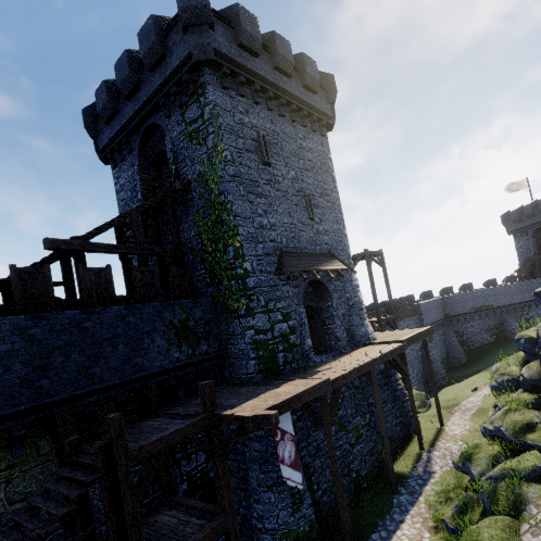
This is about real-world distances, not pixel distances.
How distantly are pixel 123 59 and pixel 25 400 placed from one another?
1678cm

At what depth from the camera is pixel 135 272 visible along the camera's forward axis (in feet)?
46.3

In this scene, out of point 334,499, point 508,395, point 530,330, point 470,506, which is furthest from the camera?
point 530,330

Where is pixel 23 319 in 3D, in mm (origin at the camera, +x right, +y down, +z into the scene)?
(-7017, 1439, 9904)

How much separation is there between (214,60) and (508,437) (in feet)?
63.0

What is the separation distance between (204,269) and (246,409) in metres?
7.76

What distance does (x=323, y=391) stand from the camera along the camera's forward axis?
11912 mm

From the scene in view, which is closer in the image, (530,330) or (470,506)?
(470,506)

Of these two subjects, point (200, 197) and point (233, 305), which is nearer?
point (233, 305)

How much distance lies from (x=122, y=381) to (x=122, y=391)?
35 centimetres

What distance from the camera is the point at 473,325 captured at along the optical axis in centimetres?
4399

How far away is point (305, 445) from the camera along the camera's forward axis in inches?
545

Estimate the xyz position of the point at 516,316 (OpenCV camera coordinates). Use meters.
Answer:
(32.06, 6.13, 44.42)

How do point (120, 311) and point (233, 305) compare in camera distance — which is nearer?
point (120, 311)

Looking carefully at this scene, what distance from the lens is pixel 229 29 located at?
16.9m

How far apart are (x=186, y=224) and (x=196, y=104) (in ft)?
17.5

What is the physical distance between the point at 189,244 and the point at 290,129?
869 centimetres

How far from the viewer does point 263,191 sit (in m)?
16.9

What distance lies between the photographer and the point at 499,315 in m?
44.3

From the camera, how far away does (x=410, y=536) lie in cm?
1154

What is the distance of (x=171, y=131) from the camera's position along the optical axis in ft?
58.1

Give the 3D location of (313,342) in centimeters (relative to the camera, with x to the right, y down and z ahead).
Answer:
(243, 414, 1936)

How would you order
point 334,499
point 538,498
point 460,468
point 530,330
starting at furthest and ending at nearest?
point 530,330, point 334,499, point 460,468, point 538,498
